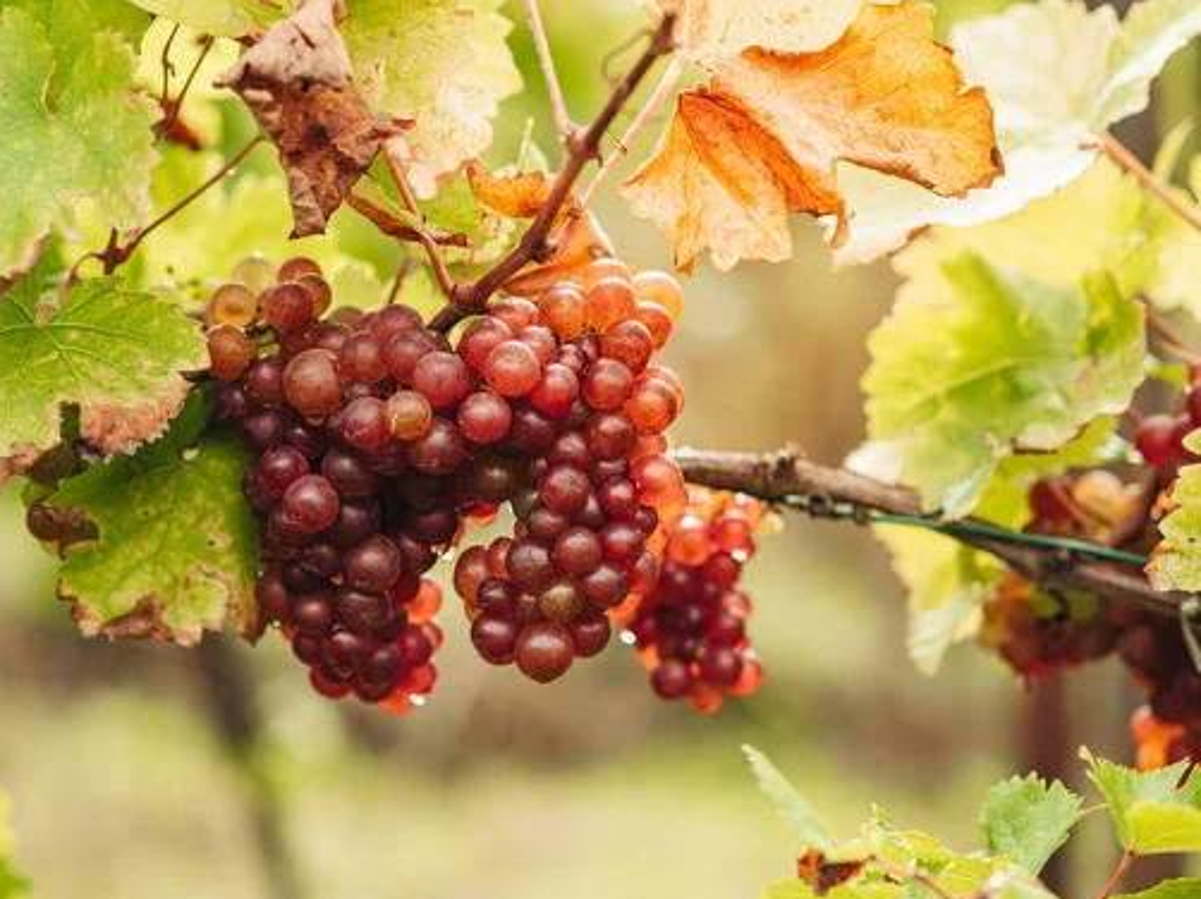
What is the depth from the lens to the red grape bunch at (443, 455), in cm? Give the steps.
Opposite edges: (215, 406), (683, 406)
Physical size across the line of sight: about 12.2 cm
Size in the image = 683 - 215 = 468 px
Focal length: about 4460 px
Distance = focal length * physical size / size in the image = 4460 * 12.2 / 468 = 116.3 cm
